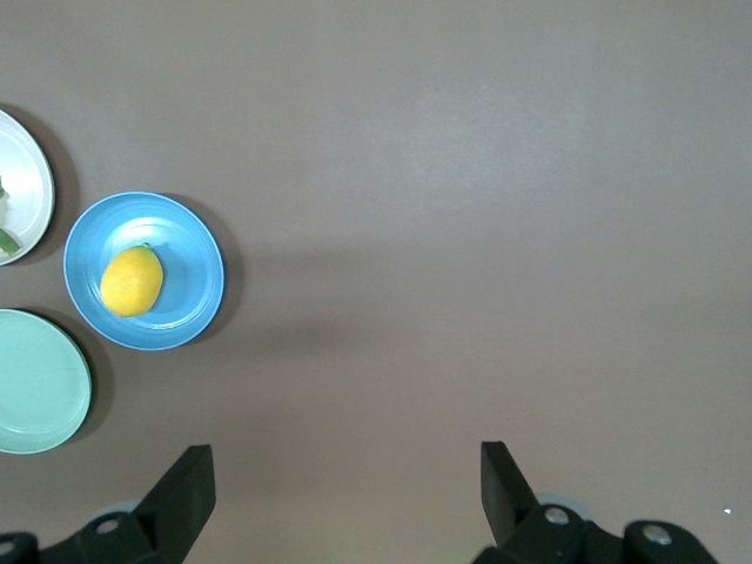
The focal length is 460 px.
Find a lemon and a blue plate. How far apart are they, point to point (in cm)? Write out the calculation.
Lemon: pixel (132, 279), depth: about 51.4 cm
Blue plate: pixel (126, 220), depth: about 56.2 cm
Difference in the image plane: about 8.1 cm
Depth difference = 56.2 - 51.4 = 4.8 cm
Total distance = sqrt(difference in the image plane^2 + depth difference^2) = sqrt(8.1^2 + 4.8^2) = 9.4 cm
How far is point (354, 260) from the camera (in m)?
0.57
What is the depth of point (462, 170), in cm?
55.2
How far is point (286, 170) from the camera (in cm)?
55.6
